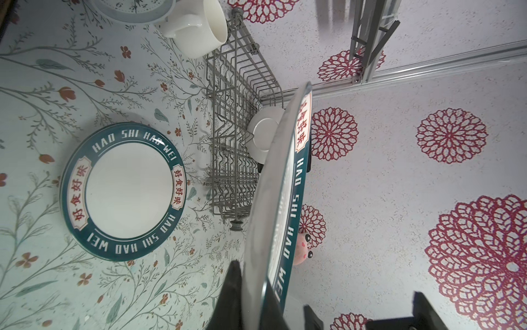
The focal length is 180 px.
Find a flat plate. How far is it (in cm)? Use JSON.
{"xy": [128, 191], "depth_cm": 26.1}
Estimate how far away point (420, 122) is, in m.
0.626
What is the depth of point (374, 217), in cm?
66.3
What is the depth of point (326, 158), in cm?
74.6
